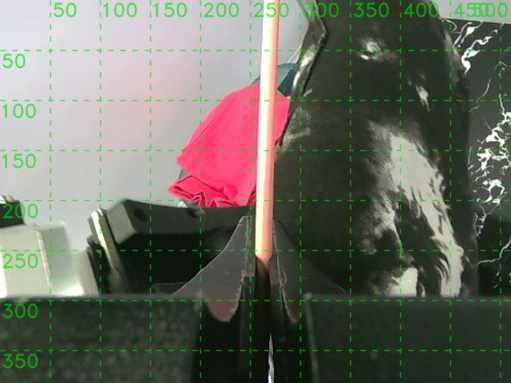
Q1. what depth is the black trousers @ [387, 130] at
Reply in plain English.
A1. 19.7cm or so.

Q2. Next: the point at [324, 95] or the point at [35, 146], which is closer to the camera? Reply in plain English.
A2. The point at [324, 95] is in front.

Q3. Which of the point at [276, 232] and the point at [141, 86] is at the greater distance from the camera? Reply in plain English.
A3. The point at [141, 86].

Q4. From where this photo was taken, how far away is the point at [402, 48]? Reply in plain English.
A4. 21.5cm or so.

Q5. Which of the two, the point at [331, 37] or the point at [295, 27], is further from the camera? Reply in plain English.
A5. The point at [295, 27] is more distant.

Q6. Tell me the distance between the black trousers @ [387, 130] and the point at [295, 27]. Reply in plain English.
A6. About 92.5cm.

